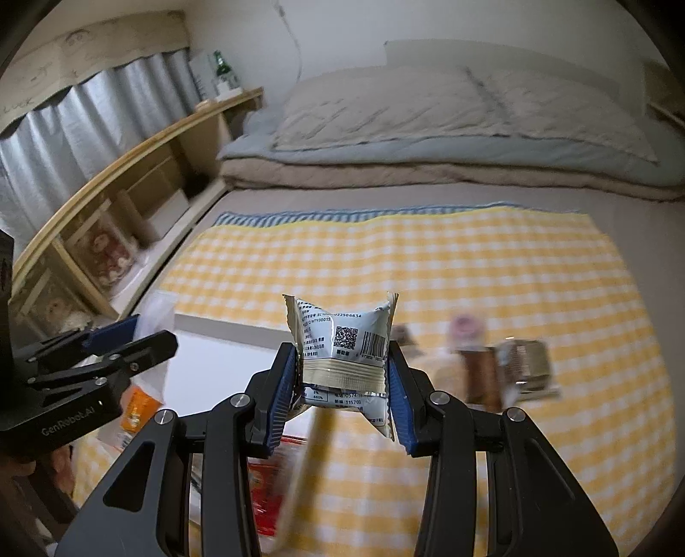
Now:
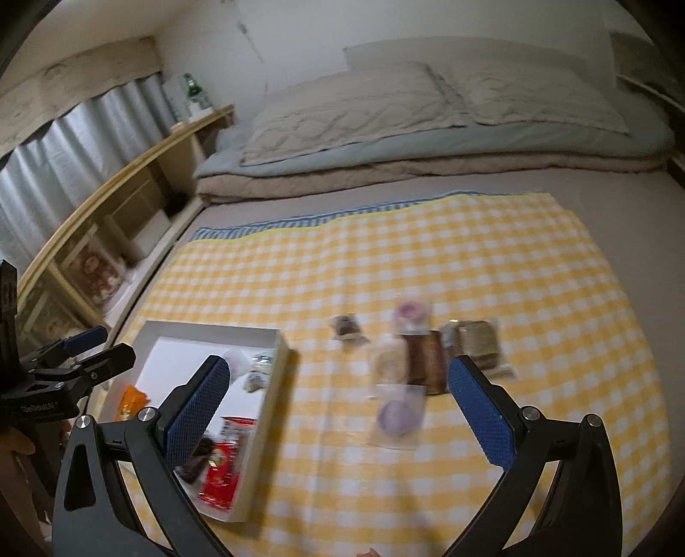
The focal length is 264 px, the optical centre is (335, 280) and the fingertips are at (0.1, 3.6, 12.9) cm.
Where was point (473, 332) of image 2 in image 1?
[531, 352]
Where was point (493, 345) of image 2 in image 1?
[545, 365]
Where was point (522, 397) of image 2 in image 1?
[567, 418]
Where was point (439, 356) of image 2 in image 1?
[495, 374]
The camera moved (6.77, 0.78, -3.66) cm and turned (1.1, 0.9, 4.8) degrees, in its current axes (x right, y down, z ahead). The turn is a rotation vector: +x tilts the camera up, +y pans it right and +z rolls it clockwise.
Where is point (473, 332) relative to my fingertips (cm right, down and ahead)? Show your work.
Match in image 1: (531, 352)
Lens distortion: too large to triangulate
Estimated depth ~ 27.5 cm
Right of the camera ~ 16.2 cm
Down from the camera ~ 6.1 cm
From the fingertips = (right, down, depth) - fingertips = (16.2, 6.1, 27.5) - (0.1, 3.6, 12.9) = (16.1, 2.5, 14.6) cm
Would closing now pinch that exact spot? no
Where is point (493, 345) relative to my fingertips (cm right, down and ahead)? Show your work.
Match in image 1: (545, 365)
Lens distortion: too large to triangulate
Estimated depth ~ 25.7 cm
Right of the camera ~ 18.1 cm
Down from the camera ~ 7.4 cm
From the fingertips = (right, down, depth) - fingertips = (18.1, 7.4, 25.7) - (0.1, 3.6, 12.9) = (18.0, 3.8, 12.8) cm
Would closing now pinch that exact spot? no
